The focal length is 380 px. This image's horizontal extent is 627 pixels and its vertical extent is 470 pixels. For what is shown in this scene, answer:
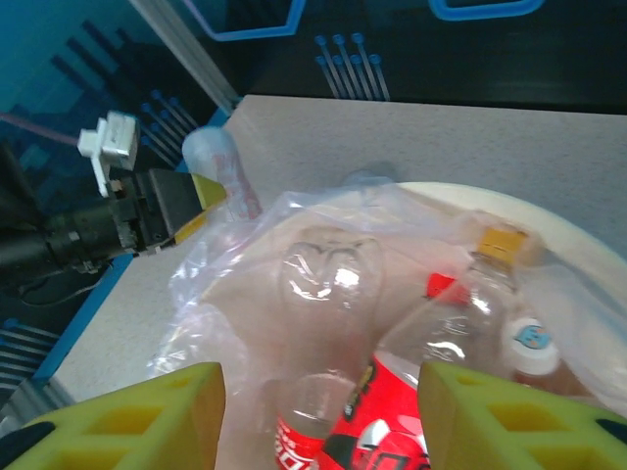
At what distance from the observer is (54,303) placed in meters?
0.746

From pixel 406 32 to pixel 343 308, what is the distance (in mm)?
481

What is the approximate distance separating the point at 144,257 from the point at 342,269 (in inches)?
25.62

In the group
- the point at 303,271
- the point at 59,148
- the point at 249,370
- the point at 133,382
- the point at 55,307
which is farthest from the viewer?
the point at 55,307

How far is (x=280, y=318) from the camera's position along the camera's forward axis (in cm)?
22.9

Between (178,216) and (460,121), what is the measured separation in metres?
0.459

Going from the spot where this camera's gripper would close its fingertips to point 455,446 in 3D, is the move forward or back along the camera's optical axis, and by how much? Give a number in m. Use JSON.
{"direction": "back", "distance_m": 0.022}

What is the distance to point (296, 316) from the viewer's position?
225 mm

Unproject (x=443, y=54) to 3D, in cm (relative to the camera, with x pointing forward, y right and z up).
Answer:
(54.7, 18.4, 26.5)

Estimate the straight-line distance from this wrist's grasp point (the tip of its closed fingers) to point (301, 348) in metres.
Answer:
0.145

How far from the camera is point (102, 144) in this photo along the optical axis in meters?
0.339

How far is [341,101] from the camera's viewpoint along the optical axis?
733 mm

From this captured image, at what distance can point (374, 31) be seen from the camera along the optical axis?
0.571m

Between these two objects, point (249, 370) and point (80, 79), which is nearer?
point (249, 370)

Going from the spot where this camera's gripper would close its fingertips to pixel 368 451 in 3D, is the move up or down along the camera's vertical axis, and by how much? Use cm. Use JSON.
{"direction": "down", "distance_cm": 6.4}

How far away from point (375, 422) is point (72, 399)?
2.240 ft

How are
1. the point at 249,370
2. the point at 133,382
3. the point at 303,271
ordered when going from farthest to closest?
the point at 133,382 > the point at 249,370 > the point at 303,271

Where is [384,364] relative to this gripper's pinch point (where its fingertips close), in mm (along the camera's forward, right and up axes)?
(99, 33, -28)

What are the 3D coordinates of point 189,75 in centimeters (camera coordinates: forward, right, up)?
(85.0, -28.0, 36.4)

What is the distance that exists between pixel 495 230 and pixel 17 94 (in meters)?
0.759

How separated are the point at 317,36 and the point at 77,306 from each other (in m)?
0.702

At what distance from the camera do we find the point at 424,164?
22.88 inches

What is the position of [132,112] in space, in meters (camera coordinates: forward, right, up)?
(0.773, -0.370, 0.258)

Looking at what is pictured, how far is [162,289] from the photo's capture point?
0.693 meters

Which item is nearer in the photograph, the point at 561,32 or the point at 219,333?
the point at 219,333

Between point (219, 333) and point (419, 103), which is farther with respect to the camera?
point (419, 103)

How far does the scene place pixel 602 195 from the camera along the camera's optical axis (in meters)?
0.450
